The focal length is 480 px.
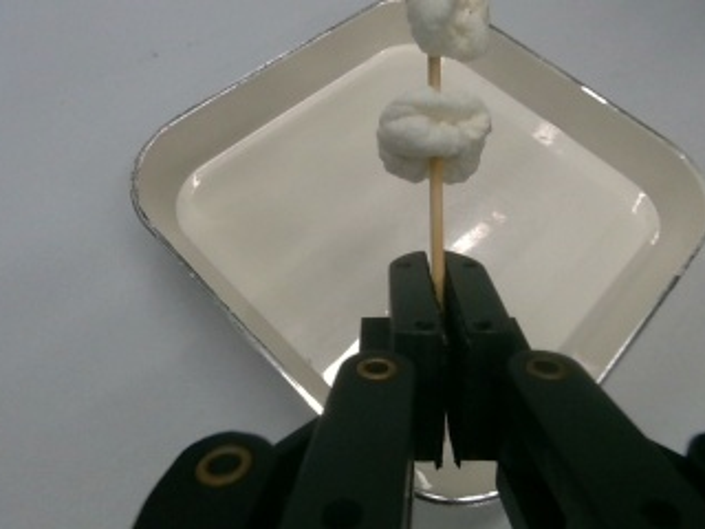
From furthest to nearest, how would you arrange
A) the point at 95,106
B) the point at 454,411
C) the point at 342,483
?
the point at 95,106 > the point at 454,411 > the point at 342,483

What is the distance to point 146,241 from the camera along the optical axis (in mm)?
161

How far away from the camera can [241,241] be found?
0.160 meters

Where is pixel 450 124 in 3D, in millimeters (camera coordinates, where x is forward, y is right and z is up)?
(95, 20, 28)

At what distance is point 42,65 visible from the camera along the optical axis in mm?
196

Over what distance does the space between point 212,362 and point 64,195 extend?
82 mm

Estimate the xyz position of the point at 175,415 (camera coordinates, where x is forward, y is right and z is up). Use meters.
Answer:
(0.135, -0.049, -0.042)

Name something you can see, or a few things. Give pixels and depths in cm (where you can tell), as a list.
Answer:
- shallow white square tray (278, 208): 16.6 cm
- thin wooden skewer (437, 217)

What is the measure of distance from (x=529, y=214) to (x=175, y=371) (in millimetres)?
127

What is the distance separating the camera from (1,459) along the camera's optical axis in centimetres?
13.0

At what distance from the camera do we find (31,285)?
0.153 m

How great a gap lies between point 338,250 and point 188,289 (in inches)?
1.92

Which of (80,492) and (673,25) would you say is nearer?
(80,492)

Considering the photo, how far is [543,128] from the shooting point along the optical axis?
0.612 feet

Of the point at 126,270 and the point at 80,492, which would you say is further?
the point at 126,270

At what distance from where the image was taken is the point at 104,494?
0.126m

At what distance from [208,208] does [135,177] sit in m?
0.025

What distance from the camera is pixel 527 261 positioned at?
159 millimetres
